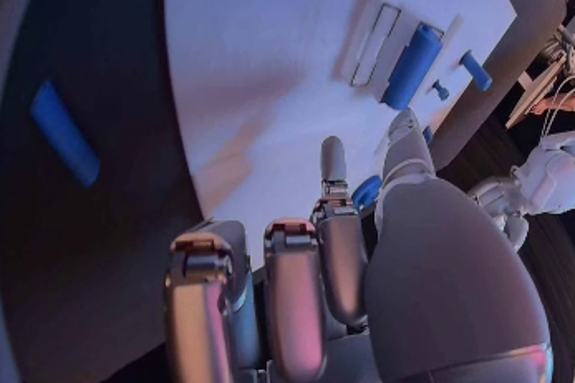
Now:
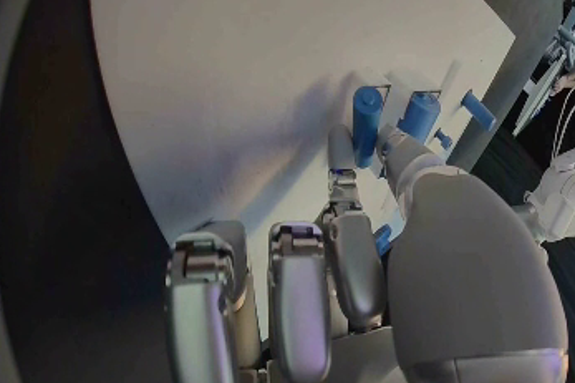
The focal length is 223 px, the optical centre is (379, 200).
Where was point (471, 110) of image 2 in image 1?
[470, 71]
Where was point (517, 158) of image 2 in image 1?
[507, 150]
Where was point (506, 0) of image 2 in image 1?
out of view
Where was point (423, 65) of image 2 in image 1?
[431, 10]
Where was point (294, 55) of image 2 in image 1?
out of view
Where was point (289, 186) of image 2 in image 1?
[301, 86]
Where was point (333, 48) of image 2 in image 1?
out of view
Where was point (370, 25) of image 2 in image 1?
out of view
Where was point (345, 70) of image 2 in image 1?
out of view
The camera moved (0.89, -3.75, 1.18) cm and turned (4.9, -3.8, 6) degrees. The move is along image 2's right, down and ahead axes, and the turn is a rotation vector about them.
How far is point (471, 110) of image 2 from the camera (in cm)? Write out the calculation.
Match in image 1: (470, 71)
Lens distortion: too large to triangulate
Depth by eye ≈ 23.3 cm
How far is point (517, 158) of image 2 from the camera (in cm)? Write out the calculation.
Match in image 1: (507, 150)
Lens distortion: too large to triangulate
Depth by eye ≈ 212.3 cm
